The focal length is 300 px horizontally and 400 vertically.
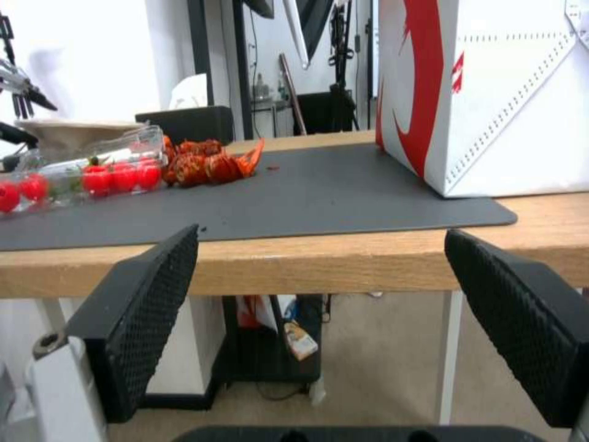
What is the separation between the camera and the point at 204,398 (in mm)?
1128

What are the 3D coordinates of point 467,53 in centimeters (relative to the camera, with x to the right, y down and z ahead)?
(13.1, -9.6, 22.3)

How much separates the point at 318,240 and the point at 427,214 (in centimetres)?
8.5

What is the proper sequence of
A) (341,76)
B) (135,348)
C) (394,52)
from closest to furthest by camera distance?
1. (135,348)
2. (394,52)
3. (341,76)

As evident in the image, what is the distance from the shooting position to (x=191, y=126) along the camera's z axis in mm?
765

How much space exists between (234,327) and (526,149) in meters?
1.14

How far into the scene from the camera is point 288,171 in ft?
1.39

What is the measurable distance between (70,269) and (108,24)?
2.758 feet

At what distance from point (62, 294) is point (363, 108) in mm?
2574

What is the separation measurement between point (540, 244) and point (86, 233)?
348 mm

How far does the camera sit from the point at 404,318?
1.49 meters

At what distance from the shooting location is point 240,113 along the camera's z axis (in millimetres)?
1473

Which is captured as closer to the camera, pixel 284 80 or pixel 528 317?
pixel 528 317

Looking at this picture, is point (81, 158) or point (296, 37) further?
point (296, 37)

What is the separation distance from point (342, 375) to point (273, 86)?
6.898ft

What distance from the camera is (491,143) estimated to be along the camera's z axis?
235 mm

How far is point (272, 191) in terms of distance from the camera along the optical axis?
329mm

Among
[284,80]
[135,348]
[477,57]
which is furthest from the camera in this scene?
[284,80]

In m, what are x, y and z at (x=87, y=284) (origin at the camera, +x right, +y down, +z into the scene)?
(-0.153, 0.035, 0.218)

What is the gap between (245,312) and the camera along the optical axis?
131.7 centimetres

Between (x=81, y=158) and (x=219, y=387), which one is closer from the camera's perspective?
(x=81, y=158)

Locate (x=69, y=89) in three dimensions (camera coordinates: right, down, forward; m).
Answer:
(-0.679, -0.299, 0.888)

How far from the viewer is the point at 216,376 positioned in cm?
118.1
